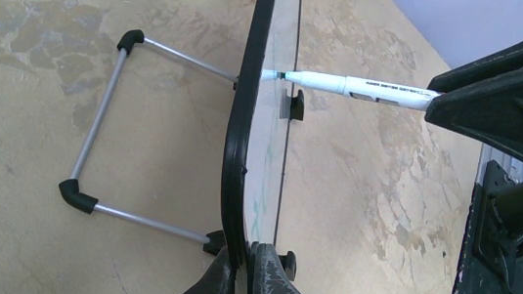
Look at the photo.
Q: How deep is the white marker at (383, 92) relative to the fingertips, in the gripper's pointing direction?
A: The approach depth from the fingertips to the white marker at (383, 92) is about 8.4 centimeters.
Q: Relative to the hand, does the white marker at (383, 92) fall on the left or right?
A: The white marker at (383, 92) is positioned to the gripper's right.
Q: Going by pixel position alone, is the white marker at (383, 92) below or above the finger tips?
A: In the photo, the white marker at (383, 92) is above the finger tips.
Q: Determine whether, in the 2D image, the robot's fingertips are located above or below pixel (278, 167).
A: In the 2D image, the robot's fingertips are below pixel (278, 167).
